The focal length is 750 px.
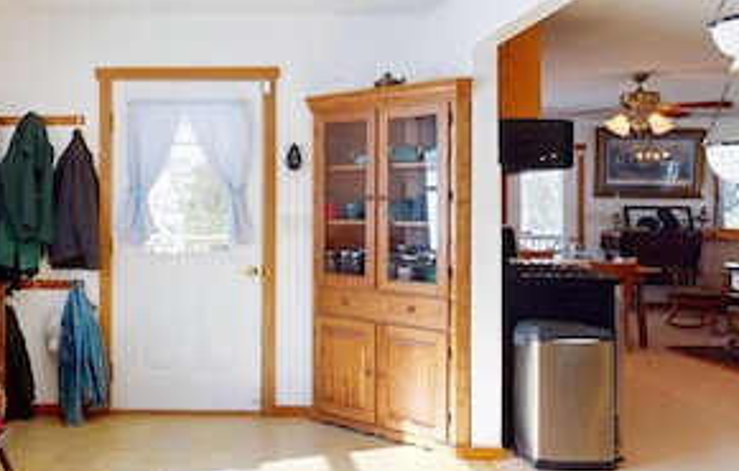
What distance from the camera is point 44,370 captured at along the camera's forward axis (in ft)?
14.9

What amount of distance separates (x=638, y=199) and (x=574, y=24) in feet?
17.4

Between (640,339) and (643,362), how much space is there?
702mm

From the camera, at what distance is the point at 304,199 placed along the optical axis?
15.0 ft

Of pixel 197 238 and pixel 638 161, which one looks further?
pixel 638 161

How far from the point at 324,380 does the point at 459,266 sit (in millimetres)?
1198

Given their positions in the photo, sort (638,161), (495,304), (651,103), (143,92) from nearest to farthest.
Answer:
(495,304), (143,92), (651,103), (638,161)

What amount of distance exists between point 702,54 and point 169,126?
4033mm

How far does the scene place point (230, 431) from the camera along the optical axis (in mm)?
4302

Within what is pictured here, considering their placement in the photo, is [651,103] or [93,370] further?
[651,103]

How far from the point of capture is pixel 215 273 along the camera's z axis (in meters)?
4.59

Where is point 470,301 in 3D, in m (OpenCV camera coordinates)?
(0.52, 0.33, 3.82)

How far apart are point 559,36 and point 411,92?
5.50 feet

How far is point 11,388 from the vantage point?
4.43 meters

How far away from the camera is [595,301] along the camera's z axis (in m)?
4.16

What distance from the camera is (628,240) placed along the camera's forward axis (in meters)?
8.73

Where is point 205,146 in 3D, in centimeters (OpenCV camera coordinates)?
(-99, -55, 453)

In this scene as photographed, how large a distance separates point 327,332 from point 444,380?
33.6 inches

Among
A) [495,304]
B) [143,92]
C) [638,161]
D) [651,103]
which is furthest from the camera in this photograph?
[638,161]

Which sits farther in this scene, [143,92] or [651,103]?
[651,103]

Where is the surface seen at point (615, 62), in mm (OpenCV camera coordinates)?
(2018, -1425, 5938)

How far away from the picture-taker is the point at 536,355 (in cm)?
372

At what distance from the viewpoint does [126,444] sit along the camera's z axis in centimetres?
407
